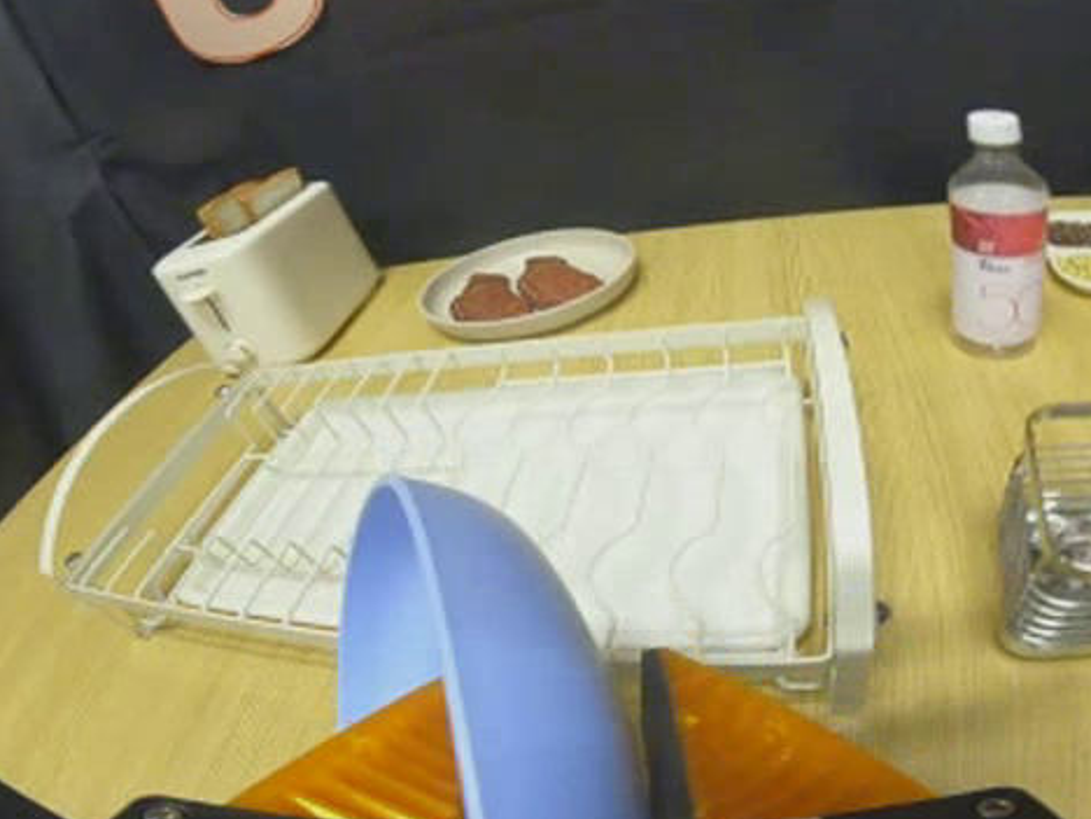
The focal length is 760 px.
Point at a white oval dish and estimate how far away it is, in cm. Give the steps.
Pixel: (595, 248)
Edges: (420, 309), (636, 261)
Size in the image = sqrt((636 - 420)^2 + (309 - 261)^2) = 221 px
Real size: about 19.8 cm
Distance = focal length * real size / size in the image = 760 * 19.8 / 221 = 68.1 cm
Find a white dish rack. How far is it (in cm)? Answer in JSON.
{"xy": [658, 442], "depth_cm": 45.4}
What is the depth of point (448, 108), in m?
0.737
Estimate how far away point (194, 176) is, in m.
0.884
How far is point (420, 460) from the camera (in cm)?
49.6
